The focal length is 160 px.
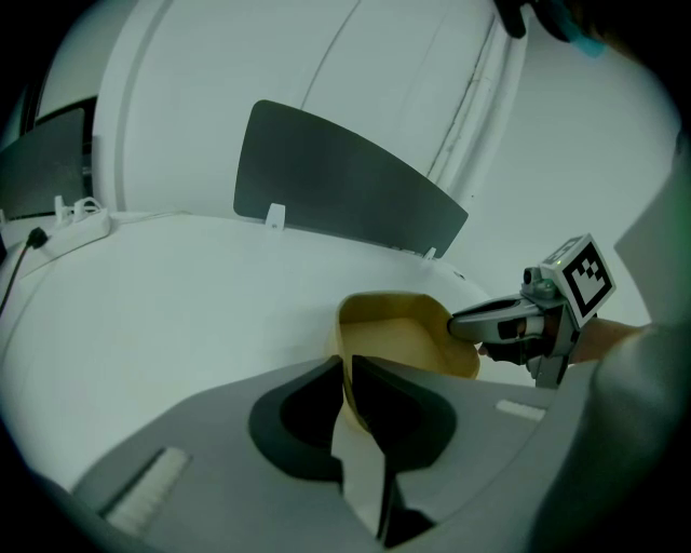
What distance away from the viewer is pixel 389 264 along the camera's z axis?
0.45 m

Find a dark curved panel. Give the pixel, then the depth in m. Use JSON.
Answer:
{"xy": [347, 178], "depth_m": 0.347}

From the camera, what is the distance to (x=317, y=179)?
32.6cm

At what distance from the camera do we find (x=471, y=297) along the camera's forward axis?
511mm

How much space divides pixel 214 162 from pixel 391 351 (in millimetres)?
540

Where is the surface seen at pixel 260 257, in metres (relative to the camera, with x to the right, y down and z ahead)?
(-0.143, -0.030, 0.258)

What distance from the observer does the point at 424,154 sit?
495mm

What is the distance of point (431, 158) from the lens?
51.2 cm

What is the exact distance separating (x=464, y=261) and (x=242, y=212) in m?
0.99

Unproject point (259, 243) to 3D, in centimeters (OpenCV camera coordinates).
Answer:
(-16.4, -6.1, 28.9)

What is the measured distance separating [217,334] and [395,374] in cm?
16.6

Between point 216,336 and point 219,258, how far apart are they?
13.8cm

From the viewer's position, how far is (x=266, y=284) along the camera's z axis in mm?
216

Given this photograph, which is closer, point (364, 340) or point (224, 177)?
point (364, 340)

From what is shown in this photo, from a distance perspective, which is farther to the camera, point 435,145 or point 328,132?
point 435,145

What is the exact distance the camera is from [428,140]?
1.510 ft

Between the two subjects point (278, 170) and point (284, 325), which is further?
point (278, 170)

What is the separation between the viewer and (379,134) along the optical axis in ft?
1.32
